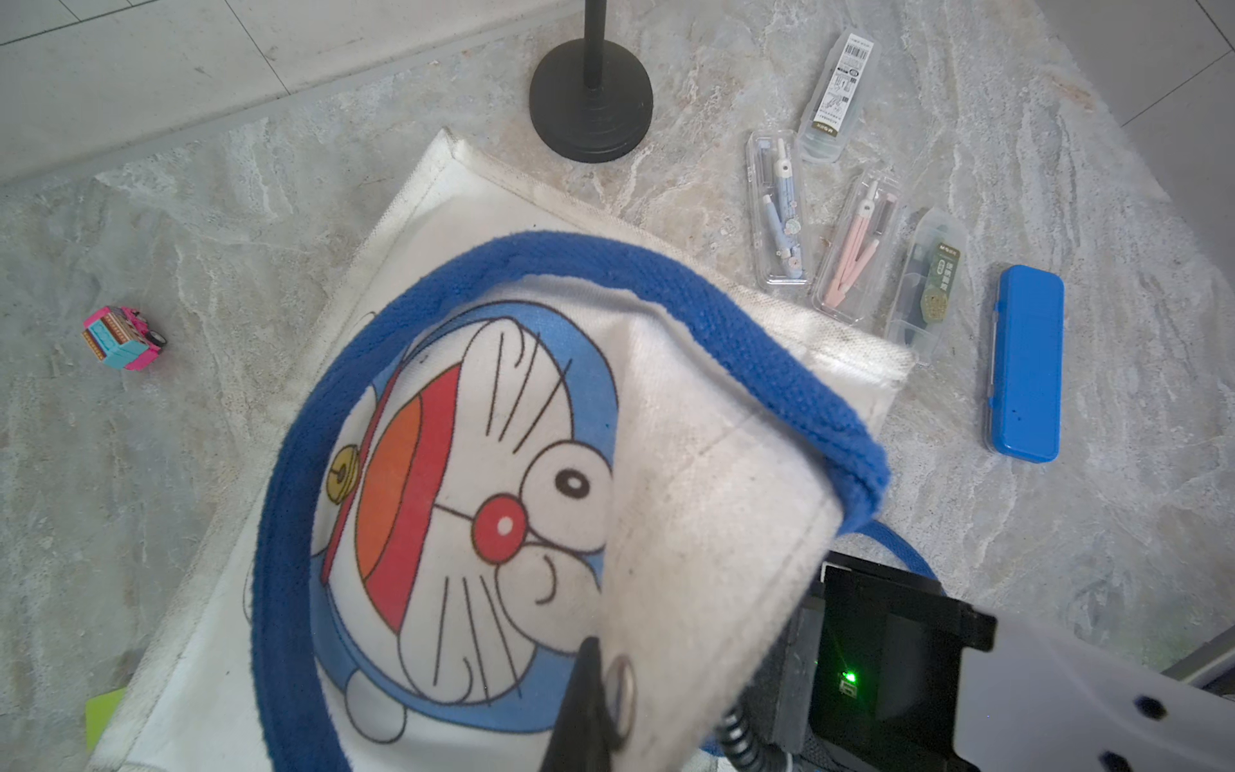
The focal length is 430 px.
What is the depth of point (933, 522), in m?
0.34
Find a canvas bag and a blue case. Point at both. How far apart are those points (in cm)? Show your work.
Canvas bag: at (568, 462), depth ≈ 14.8 cm
Blue case: at (1026, 368), depth ≈ 35.6 cm
Gap in the image plane ≈ 36.5 cm
Depth gap = 35.6 - 14.8 = 20.8 cm
Distance = √(gap in the image plane² + depth gap²) = √(36.5² + 20.8²) = 42.0 cm
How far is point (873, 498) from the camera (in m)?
0.11
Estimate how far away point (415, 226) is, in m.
0.36
